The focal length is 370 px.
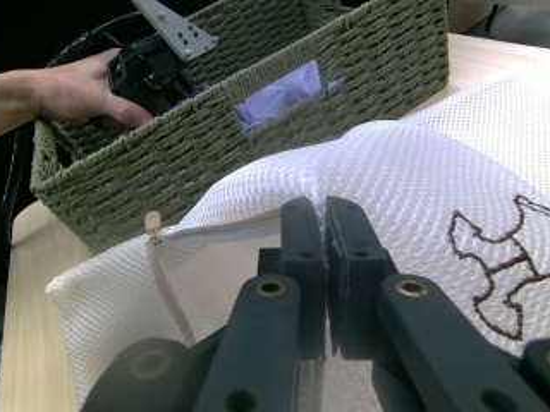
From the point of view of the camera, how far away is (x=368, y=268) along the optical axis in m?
0.08

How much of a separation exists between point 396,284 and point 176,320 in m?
0.12

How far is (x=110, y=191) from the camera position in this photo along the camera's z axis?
275 mm

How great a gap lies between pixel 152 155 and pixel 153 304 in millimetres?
144

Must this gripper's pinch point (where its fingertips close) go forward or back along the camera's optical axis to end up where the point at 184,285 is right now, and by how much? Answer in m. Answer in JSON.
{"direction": "forward", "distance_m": 0.052}

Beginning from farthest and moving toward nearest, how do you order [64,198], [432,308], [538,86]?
[538,86] → [64,198] → [432,308]

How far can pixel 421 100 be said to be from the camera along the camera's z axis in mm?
380

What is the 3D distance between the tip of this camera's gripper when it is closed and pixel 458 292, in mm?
103

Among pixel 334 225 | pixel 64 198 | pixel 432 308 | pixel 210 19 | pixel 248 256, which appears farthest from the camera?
pixel 210 19

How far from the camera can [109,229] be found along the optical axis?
11.34 inches

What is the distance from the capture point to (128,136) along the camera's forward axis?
0.866 feet

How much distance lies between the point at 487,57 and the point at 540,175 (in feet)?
0.68

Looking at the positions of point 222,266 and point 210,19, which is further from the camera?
point 210,19

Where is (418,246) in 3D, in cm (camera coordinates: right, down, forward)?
(6.8, 1.9, 17.6)

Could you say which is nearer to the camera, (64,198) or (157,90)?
(64,198)

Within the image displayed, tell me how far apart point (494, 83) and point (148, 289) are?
356 mm

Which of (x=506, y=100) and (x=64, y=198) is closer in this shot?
(x=64, y=198)

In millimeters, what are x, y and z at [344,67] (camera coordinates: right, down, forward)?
(60, -120, 321)

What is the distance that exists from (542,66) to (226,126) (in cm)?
31.8

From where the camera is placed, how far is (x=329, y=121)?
338mm

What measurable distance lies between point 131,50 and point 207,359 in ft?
1.15

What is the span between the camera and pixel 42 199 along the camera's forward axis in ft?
0.84

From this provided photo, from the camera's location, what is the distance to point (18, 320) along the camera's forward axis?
13.80 inches

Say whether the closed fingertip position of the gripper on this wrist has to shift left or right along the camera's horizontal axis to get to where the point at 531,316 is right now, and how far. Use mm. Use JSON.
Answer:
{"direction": "right", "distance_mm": 105}

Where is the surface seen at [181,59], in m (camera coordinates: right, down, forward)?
(-0.081, -0.128, 0.326)

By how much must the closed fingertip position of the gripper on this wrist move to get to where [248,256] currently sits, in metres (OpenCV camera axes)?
(-0.023, 0.015, 0.047)

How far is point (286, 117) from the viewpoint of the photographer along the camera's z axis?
1.034 ft
